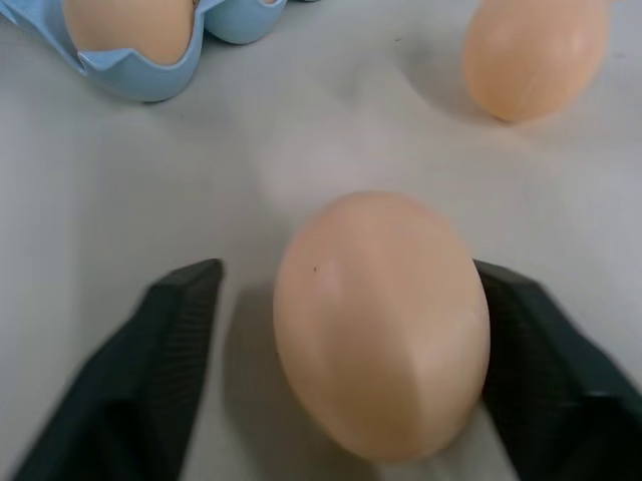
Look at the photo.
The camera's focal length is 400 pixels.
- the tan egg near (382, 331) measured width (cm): 4
